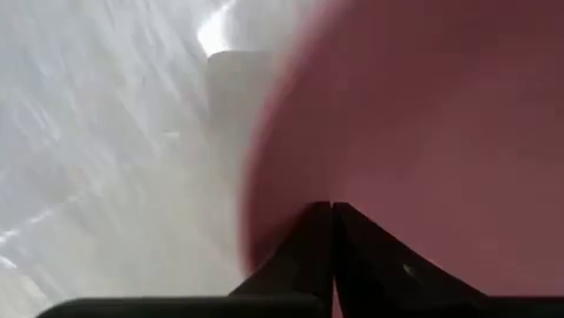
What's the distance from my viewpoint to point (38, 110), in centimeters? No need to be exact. Point (38, 110) sits about 14 centimeters away.
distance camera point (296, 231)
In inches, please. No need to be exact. Somewhere near 3 inches.
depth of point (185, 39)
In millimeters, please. The camera is 130 millimeters from point (185, 39).
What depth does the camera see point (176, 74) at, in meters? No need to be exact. Approximately 0.13 meters.
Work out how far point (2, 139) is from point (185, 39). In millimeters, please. That's roughly 85 millimeters.
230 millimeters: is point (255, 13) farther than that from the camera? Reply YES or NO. NO
